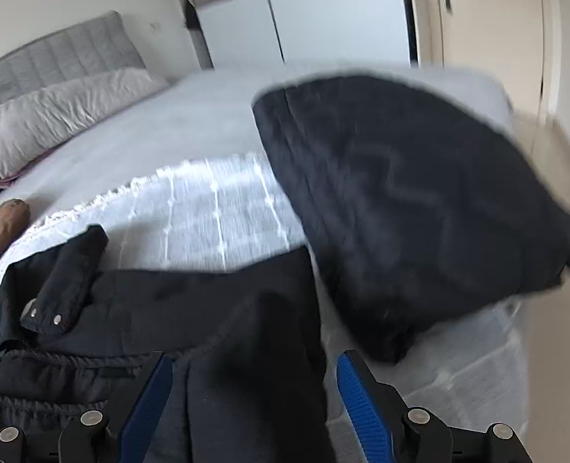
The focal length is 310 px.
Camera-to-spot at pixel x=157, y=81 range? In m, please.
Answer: Close to 1.34m.
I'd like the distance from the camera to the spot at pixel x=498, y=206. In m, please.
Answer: It's roughly 0.20m from the lens.
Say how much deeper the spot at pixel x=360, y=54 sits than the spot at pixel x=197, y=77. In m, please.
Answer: About 0.42m further away.
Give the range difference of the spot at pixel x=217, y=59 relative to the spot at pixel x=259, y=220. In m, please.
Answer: It's 1.93m deeper.
